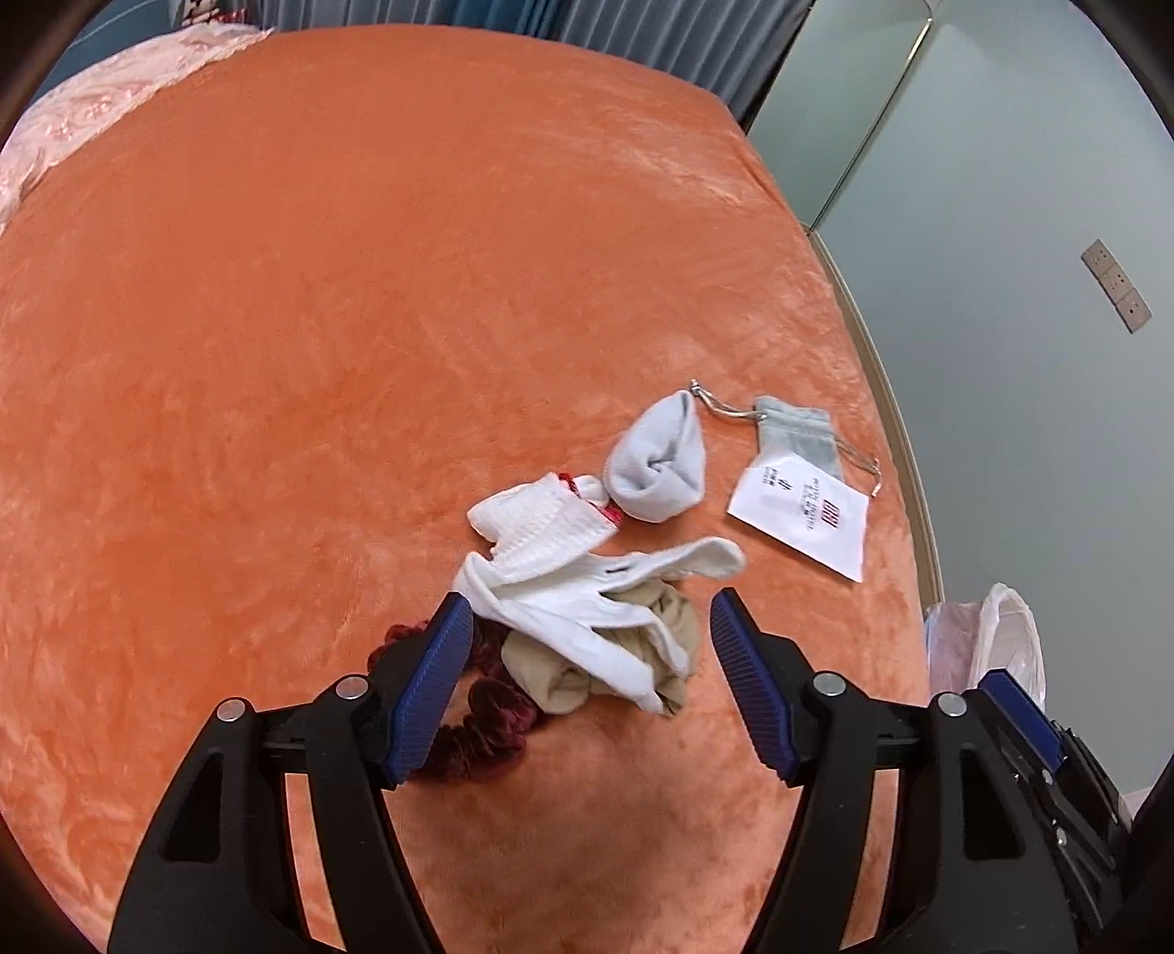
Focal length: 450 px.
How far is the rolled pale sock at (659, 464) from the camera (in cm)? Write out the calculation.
Real size ≈ 4.7 cm
Opposite edges: (637, 419), (683, 511)
Size in pixels = sqrt((683 - 637)^2 + (511 - 419)^2) = 103 px
Depth = focal length * real size / size in pixels = 450 * 4.7 / 103 = 20.5 cm
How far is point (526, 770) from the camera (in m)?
0.168
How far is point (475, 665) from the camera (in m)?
0.182
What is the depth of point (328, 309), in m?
0.240
